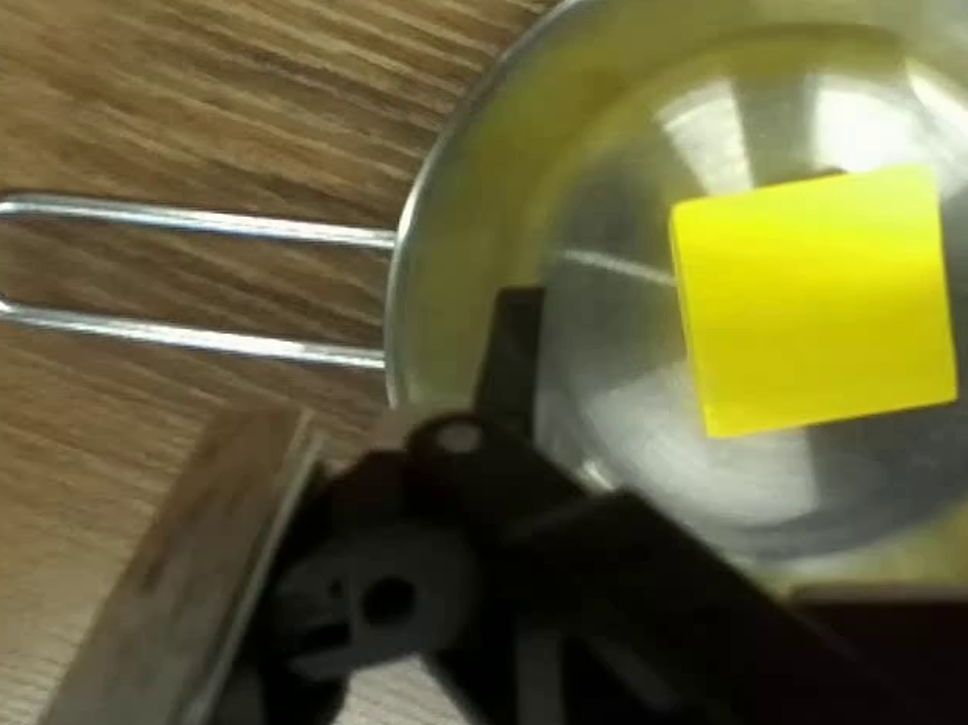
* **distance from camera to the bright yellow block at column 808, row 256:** 17.9 centimeters
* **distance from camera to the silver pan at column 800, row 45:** 18.7 centimeters
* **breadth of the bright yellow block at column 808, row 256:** 4.1 centimeters
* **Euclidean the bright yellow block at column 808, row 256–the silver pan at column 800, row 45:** 3.5 centimeters
